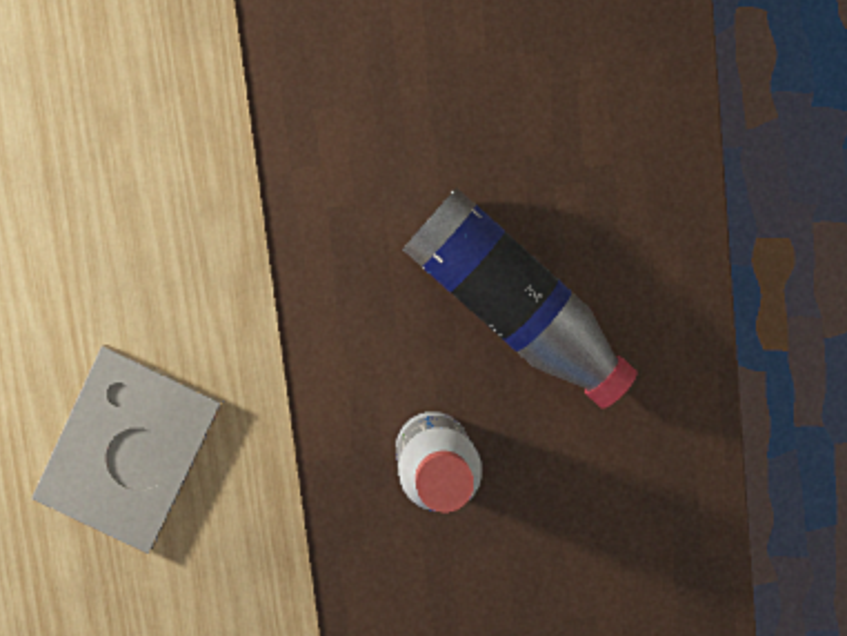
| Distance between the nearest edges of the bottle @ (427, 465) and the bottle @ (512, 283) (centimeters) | 5.5 |
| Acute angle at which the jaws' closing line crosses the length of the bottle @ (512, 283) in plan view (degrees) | 42 |
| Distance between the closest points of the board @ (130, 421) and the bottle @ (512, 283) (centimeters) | 14.3 |
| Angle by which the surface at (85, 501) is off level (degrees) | 0 |
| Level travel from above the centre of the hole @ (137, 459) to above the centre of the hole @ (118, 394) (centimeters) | 4.1 |
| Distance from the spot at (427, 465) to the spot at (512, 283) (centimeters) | 11.8 |
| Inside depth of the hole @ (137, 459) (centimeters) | 0.3 |
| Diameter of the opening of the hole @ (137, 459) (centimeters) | 3.9 |
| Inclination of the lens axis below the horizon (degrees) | 86 |
